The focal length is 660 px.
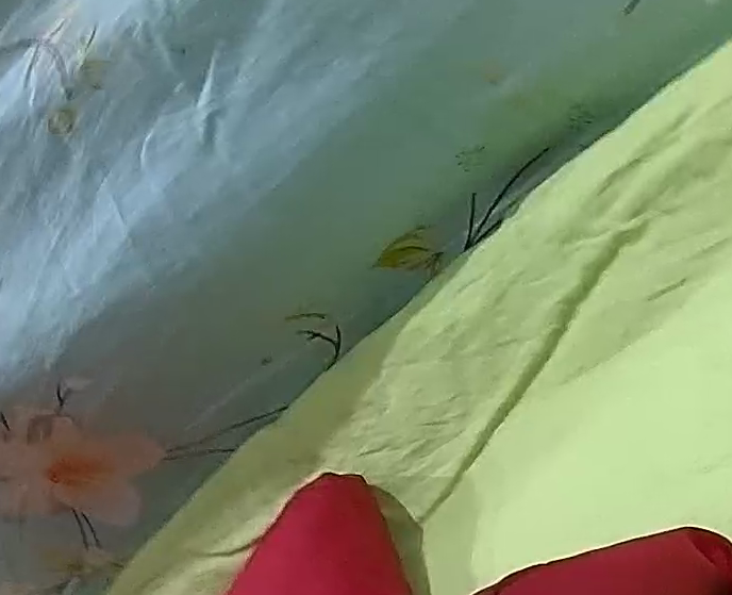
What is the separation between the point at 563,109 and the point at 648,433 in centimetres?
11.8

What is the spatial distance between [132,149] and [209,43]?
46mm

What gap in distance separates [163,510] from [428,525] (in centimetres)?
16.2

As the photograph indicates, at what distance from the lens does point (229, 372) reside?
0.917 ft

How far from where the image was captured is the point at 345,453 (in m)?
0.277

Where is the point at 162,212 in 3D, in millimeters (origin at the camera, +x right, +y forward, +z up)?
(-74, 231, 34)

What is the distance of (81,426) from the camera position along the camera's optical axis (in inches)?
11.06

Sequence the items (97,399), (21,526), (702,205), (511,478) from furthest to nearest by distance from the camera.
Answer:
(21,526) > (97,399) > (511,478) > (702,205)

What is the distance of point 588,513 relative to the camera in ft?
0.627

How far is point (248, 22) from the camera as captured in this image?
0.682ft

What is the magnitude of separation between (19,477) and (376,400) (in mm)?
193

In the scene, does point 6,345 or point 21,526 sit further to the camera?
point 21,526

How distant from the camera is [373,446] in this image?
0.883 feet

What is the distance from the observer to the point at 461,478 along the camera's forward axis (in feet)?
0.805

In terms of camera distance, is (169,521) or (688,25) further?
(169,521)

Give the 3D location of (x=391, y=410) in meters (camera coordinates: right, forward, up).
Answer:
(0.010, 0.263, -0.046)

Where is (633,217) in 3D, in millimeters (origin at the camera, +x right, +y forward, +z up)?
(88, 209, 30)

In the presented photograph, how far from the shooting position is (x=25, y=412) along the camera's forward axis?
269mm

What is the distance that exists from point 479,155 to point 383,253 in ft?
0.174

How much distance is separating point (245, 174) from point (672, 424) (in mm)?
164

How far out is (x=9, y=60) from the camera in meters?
0.218

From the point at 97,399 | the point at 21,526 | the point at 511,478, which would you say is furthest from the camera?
the point at 21,526

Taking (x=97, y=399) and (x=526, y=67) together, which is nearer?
(x=526, y=67)
